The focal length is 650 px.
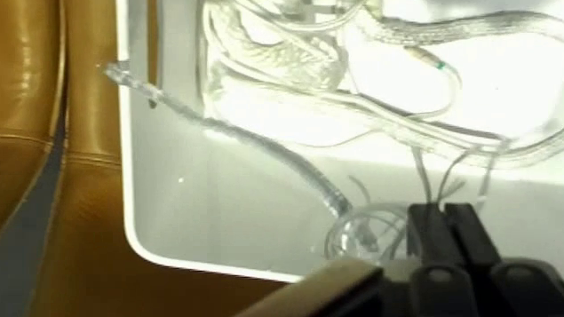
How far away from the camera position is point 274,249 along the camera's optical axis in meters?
0.466

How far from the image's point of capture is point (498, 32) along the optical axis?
48.8 cm

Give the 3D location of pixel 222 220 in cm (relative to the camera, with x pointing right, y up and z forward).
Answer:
(-4.4, -4.6, 48.8)

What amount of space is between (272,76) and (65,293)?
227 mm

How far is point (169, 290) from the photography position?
502mm

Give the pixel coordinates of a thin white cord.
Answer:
(272,151)

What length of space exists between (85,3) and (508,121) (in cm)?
34.6

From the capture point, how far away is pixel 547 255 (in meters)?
0.478

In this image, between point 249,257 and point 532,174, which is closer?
point 249,257

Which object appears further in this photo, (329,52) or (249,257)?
(329,52)

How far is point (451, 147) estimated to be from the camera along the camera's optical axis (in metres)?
0.542

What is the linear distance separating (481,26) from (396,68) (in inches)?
2.84

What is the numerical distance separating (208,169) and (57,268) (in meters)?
0.136

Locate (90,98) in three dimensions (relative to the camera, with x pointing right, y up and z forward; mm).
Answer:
(-155, 49, 548)

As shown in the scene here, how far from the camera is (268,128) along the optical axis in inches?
21.83

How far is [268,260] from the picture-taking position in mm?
454

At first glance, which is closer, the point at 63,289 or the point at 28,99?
the point at 63,289

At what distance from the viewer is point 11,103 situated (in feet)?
1.792
